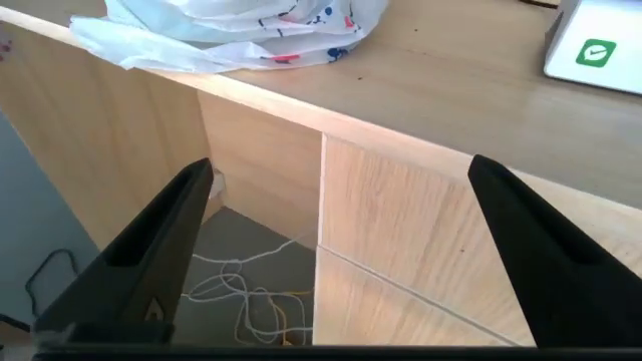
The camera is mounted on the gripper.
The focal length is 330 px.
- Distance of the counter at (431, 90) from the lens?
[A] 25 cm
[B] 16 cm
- A
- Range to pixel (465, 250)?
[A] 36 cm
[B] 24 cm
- B
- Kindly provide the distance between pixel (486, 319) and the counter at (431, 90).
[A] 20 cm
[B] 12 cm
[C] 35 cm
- A
